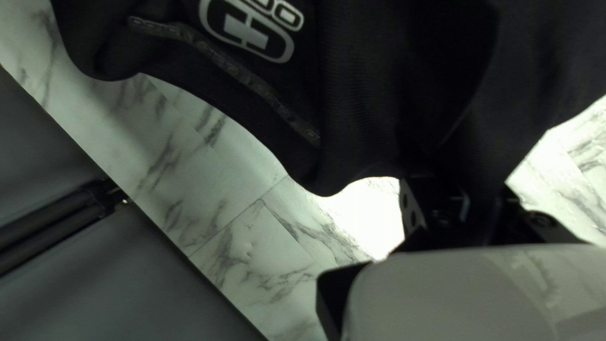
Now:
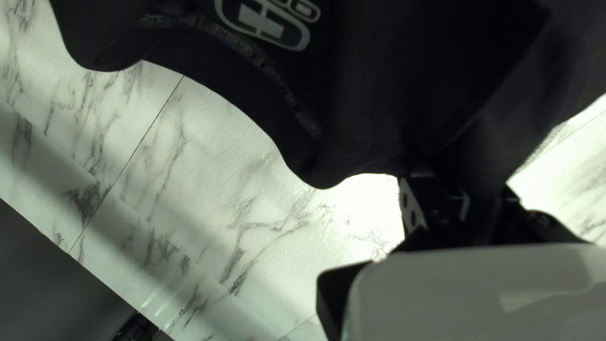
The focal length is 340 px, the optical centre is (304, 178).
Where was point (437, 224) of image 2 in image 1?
on the gripper
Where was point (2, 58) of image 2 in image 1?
out of view
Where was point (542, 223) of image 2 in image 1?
on the gripper
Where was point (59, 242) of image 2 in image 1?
[23, 82]
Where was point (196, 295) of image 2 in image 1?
[168, 147]
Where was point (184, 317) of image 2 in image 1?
[153, 177]
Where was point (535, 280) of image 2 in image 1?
on the gripper
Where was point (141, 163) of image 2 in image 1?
out of view
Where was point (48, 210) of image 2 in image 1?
[16, 39]
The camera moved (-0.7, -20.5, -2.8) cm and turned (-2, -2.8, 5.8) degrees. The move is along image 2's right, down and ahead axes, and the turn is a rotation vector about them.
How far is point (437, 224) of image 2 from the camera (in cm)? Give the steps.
Match in image 1: it moves with the camera, so can't triangulate
Estimated depth ≈ 10.7 cm
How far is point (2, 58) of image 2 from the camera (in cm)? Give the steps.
Match in image 1: out of view, so can't triangulate
Estimated depth ≈ 40.4 cm
